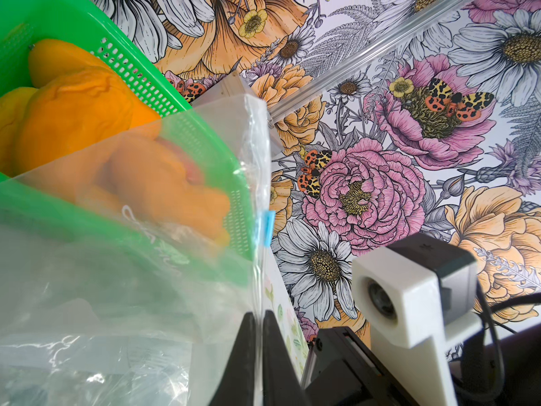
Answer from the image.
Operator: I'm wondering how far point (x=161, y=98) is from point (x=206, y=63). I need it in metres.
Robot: About 0.217 m, straight-line.
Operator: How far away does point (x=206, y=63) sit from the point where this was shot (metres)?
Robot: Maybe 0.504 m.
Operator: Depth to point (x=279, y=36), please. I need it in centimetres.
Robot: Maybe 52.2 cm.
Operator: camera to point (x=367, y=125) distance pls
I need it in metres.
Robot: It's about 0.733 m away.
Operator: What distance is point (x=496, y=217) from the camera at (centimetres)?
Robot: Approximately 63.4 cm.
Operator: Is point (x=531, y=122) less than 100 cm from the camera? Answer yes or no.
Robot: Yes.
